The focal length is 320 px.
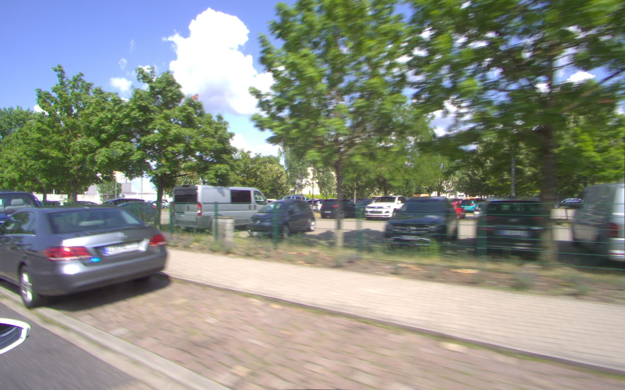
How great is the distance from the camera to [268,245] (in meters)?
8.32

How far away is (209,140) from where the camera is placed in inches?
546

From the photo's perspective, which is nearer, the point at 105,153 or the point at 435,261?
the point at 435,261

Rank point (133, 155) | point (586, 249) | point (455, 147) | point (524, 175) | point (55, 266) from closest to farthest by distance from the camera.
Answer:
point (55, 266) → point (455, 147) → point (586, 249) → point (133, 155) → point (524, 175)

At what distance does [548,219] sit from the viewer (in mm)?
6838

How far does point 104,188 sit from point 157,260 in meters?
60.5

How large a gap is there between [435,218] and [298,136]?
3520 millimetres

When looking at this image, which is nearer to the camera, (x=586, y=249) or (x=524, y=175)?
(x=586, y=249)

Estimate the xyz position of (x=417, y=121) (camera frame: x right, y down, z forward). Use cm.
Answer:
(231, -169, 703)

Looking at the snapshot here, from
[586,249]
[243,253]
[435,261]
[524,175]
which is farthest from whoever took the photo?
[524,175]

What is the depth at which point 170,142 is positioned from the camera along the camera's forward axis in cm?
1400

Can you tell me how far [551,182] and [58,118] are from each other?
2355 cm

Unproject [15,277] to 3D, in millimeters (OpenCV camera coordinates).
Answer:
(-4989, 1234, 5364)

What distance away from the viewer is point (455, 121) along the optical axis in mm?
9058

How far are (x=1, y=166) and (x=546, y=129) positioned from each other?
45643 millimetres

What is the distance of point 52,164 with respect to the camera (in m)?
17.8

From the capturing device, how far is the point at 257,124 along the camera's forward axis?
325 inches

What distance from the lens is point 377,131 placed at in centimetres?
937

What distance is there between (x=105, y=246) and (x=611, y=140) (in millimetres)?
22526

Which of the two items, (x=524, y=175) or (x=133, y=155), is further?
(x=524, y=175)

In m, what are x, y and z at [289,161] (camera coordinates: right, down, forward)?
(-2.12, -3.54, 29.31)

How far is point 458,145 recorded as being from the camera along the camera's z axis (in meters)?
7.71

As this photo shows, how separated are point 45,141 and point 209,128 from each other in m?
10.1
